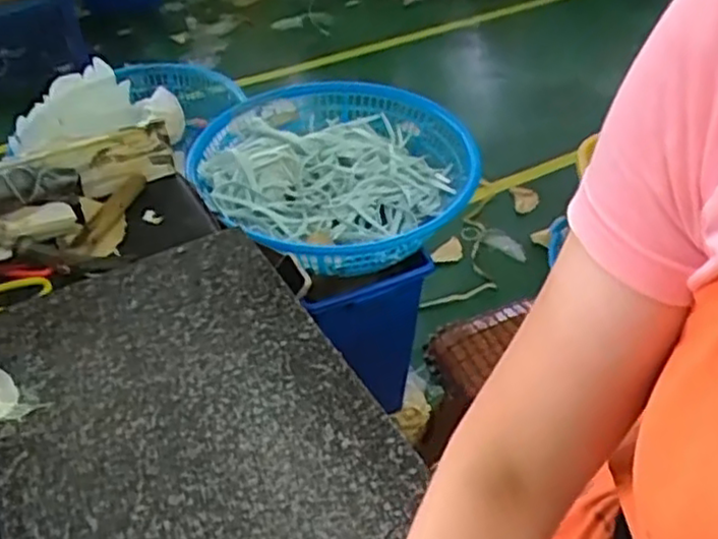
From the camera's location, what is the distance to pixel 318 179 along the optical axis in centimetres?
128.5

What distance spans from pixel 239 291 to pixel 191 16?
1794mm

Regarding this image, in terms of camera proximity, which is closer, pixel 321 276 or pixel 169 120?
pixel 321 276

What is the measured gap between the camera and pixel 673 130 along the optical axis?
253 millimetres

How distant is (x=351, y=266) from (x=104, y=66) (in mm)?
817

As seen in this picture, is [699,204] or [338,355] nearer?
[699,204]

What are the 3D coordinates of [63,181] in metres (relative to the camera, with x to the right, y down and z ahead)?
(-0.373, -0.111, 0.895)

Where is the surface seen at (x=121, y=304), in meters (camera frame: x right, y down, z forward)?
(-0.269, 0.040, 0.802)

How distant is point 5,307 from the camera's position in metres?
0.81

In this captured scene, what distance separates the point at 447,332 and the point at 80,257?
0.54 metres

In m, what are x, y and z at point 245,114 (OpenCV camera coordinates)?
(-0.208, -0.285, 1.302)

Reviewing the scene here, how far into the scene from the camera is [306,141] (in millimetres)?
1344

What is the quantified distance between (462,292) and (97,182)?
39.96 inches

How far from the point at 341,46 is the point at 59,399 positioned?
73.71 inches

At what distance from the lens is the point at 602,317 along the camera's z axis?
305 millimetres

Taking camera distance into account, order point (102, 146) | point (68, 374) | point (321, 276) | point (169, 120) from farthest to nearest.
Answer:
1. point (169, 120)
2. point (321, 276)
3. point (102, 146)
4. point (68, 374)

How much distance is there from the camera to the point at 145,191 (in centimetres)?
97.8

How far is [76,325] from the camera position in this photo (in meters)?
0.78

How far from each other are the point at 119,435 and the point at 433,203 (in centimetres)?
75.6

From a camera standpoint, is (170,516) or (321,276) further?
(321,276)

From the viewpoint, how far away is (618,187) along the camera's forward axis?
279mm

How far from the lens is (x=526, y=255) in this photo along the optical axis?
1.80 m

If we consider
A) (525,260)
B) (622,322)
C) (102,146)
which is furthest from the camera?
(525,260)
